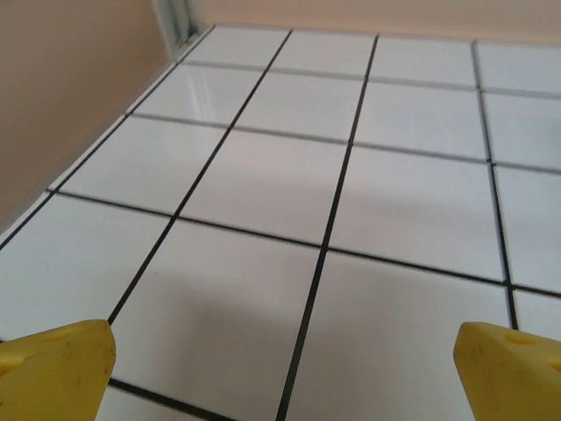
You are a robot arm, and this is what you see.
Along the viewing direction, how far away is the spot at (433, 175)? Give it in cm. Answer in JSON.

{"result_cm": 24.0}

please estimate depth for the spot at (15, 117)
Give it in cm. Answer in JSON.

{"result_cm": 27.6}

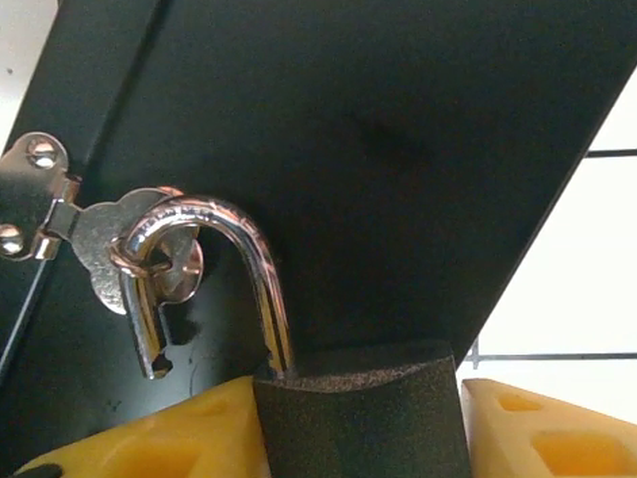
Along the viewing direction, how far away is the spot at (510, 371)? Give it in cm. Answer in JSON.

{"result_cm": 26.7}

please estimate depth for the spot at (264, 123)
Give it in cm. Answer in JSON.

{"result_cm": 9.5}

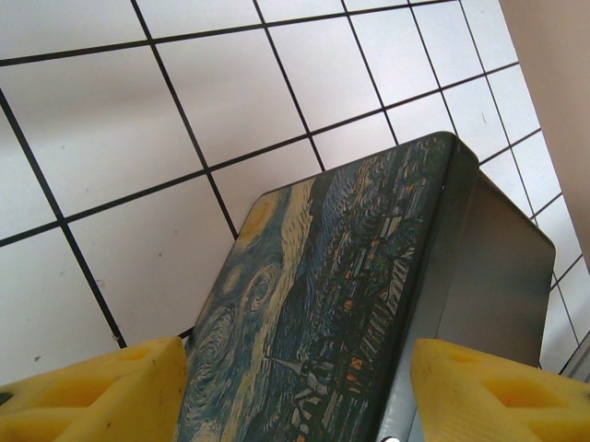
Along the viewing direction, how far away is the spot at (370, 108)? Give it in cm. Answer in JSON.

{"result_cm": 36.1}

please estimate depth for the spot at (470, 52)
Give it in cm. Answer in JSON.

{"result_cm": 45.6}

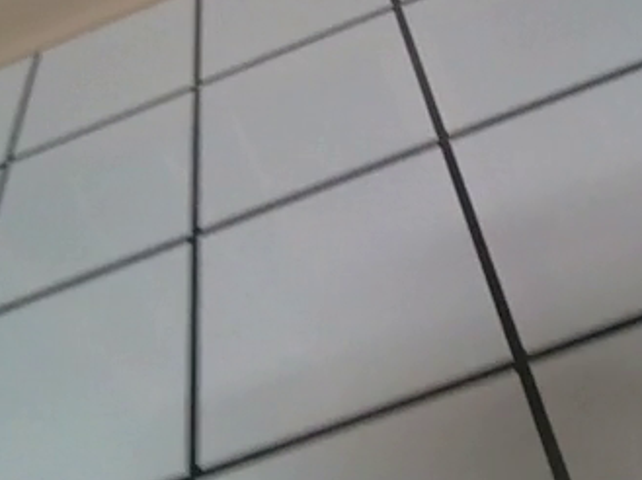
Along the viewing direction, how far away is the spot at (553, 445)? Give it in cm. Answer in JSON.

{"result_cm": 18.9}

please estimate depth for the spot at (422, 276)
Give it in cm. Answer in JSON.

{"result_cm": 24.2}

